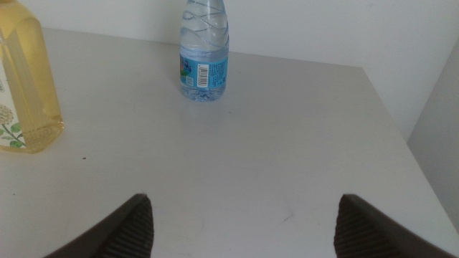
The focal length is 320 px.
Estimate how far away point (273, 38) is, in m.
0.59
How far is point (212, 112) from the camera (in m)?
0.44
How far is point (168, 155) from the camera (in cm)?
35.1
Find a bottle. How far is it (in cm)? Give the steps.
Pixel: (204, 38)
Edge pixels: (180, 50), (228, 50)
Size in pixels = 228 - 180 = 48 px
Physical size ≈ 6.2 cm
Depth = focal length × physical size / size in pixels = 320 × 6.2 / 48 = 41.3 cm
